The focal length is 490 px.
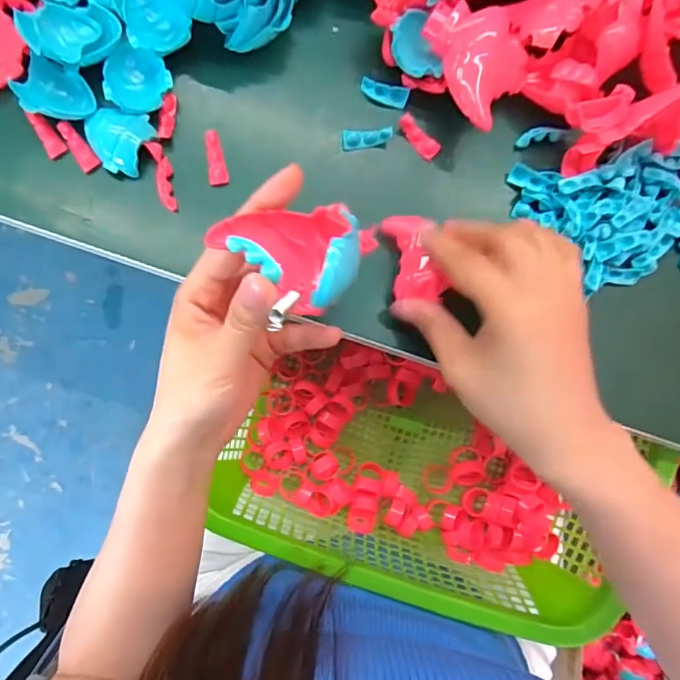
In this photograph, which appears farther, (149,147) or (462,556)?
(462,556)

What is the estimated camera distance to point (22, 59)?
290 mm

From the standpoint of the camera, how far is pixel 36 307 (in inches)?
39.37

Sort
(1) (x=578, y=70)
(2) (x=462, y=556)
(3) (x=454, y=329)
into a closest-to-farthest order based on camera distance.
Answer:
1. (3) (x=454, y=329)
2. (1) (x=578, y=70)
3. (2) (x=462, y=556)

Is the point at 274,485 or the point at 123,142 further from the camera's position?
the point at 274,485

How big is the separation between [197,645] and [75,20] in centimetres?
35.7

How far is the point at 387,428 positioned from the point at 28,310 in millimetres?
906

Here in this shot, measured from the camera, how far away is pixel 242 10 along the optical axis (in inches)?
11.53

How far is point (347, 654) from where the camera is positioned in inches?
8.09

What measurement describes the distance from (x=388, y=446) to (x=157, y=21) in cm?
36.3

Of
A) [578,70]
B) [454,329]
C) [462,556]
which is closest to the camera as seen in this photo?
[454,329]

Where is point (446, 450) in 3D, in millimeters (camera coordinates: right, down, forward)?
(97, 107, 460)

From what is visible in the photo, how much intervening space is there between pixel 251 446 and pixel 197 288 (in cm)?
23.6

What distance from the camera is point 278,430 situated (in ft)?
1.44

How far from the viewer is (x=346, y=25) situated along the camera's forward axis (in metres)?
0.35

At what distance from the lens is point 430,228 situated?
297mm

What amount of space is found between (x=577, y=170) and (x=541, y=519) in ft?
0.89

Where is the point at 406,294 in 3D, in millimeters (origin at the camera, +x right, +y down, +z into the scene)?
(37, -24, 304)

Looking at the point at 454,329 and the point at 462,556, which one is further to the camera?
the point at 462,556

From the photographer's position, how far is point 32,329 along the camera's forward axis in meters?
1.00

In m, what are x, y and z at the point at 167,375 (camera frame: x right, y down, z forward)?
(-0.090, 0.020, 0.243)

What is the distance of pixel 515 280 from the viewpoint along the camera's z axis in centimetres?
26.4

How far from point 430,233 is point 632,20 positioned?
0.499 ft
